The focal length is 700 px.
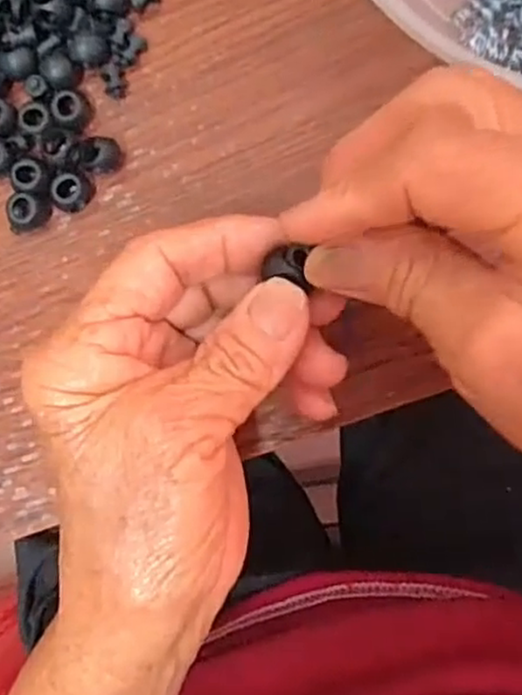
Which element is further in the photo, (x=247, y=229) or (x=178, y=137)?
(x=178, y=137)

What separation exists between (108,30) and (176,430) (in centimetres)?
16.8

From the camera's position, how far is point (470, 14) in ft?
0.836

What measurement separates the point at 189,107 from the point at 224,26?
3.5cm

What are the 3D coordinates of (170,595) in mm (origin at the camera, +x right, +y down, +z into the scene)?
(-23, 62, 180)

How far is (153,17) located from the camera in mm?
266

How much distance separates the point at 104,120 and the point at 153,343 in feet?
0.389

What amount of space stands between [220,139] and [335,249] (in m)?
0.106

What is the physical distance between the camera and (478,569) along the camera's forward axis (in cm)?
40.6

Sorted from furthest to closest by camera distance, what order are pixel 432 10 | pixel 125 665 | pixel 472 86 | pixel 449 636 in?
pixel 449 636, pixel 432 10, pixel 125 665, pixel 472 86

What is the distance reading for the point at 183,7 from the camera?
26.6cm

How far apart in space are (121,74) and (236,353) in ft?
0.445

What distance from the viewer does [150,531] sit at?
0.176 m

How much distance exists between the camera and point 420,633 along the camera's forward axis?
0.294 meters

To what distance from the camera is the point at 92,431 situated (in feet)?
0.584

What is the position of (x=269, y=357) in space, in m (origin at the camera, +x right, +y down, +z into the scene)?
(0.002, 0.003, 0.193)

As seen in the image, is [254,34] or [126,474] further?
[254,34]

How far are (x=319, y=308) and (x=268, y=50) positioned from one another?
12.0 cm

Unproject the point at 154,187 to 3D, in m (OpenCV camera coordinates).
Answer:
(-0.042, -0.063, 0.270)

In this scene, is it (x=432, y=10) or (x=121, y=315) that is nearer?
(x=121, y=315)

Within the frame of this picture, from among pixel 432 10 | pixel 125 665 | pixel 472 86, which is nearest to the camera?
pixel 472 86

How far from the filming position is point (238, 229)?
196mm

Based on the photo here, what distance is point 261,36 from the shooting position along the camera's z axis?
26.4 centimetres
